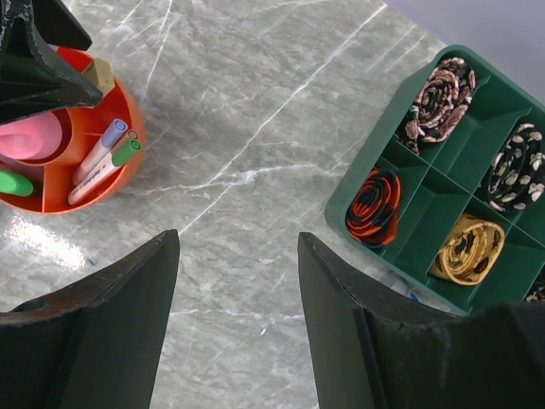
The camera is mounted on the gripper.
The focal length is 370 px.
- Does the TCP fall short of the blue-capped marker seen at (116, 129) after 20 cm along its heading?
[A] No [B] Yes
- A
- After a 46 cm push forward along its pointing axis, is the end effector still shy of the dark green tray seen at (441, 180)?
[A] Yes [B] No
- B
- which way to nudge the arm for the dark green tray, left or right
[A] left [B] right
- B
